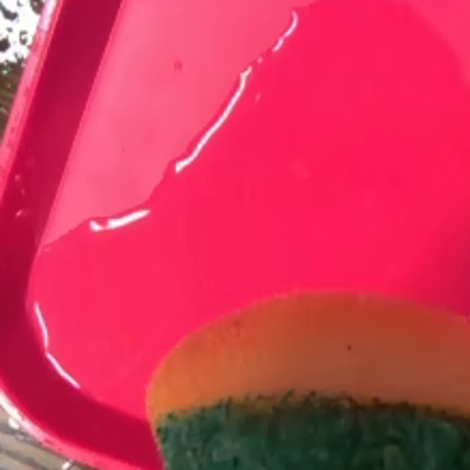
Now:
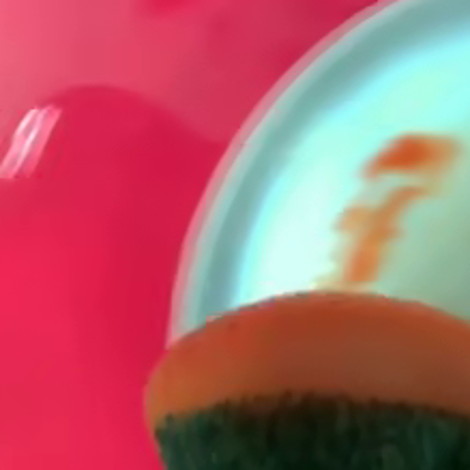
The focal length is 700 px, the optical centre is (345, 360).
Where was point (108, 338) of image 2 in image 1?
[313, 197]
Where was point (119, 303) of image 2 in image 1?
[328, 168]
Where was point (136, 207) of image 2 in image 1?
[358, 85]
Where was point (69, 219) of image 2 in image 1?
[302, 88]
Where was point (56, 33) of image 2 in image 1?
out of view
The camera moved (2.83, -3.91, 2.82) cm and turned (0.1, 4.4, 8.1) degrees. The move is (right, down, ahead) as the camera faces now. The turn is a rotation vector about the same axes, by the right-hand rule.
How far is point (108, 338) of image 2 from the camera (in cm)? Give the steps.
Match in image 1: (313, 197)
Lens distortion: small
Corrected for the turn = (313, 197) rotated by (-0.1, -4.4, -8.1) degrees = (236, 207)
Parallax in y = 207 - 338 = -131 px
Pixels from centre = 207 - 360 = -153 px
Depth = (focal length × move down - pixels from centre × move ahead) / parallax = (700 × (-3.91) - (-153) × 2.82) / (-131) = (-2737 - (-431.46)) / (-131) = -2305.54 / (-131) = 17.6 cm
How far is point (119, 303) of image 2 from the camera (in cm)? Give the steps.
Match in image 1: (328, 168)
Lens distortion: small
Corrected for the turn = (328, 168) rotated by (-0.1, -4.4, -8.1) degrees = (247, 176)
Parallax in x = 247 - 119 = 128 px
Pixels from centre = 247 - 345 = -98 px
Depth = (focal length × move right - pixels from centre × move ahead) / parallax = (700 × 2.83 - (-98) × 2.82) / 128 = (1981 - (-276.36)) / 128 = 2257.36 / 128 = 17.6 cm
